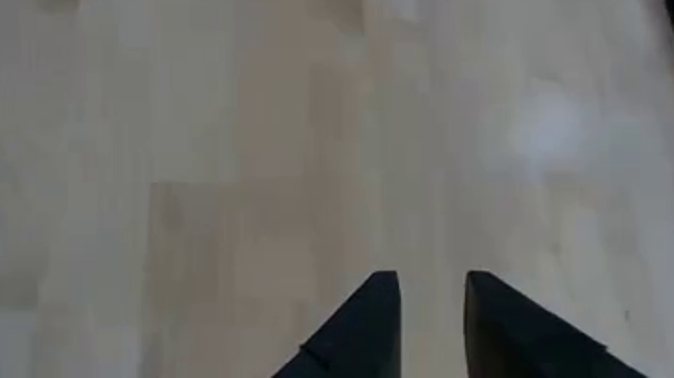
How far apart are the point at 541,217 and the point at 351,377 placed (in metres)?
0.368

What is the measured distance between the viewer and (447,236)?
1.214 ft

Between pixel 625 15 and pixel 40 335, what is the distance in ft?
1.778

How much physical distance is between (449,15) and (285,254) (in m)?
0.236

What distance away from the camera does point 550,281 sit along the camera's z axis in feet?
1.277

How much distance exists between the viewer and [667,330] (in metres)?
0.415

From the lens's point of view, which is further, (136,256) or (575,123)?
(575,123)

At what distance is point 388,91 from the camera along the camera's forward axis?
398 millimetres

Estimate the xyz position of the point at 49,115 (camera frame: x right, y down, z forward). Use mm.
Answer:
(-138, -35, 303)

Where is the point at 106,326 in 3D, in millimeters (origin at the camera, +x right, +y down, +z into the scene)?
(-101, 61, 275)

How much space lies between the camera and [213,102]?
34.2 centimetres

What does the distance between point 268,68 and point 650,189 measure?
315mm

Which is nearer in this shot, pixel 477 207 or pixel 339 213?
pixel 339 213

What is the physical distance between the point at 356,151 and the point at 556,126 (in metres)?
0.176

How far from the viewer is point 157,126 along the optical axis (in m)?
0.323

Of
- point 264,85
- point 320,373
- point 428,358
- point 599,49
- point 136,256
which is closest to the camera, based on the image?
point 320,373

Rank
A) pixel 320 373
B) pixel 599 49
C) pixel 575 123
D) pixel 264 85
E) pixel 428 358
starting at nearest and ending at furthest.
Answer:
pixel 320 373 < pixel 428 358 < pixel 264 85 < pixel 575 123 < pixel 599 49

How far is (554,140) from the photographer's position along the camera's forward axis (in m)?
0.445

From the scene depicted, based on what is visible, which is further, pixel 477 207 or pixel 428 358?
pixel 477 207

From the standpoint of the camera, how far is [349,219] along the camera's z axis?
347mm

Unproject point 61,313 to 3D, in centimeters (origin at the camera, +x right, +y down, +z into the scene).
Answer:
(-11.8, 5.4, 27.0)

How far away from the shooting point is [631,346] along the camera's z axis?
1.295ft

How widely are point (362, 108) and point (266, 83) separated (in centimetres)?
6.2
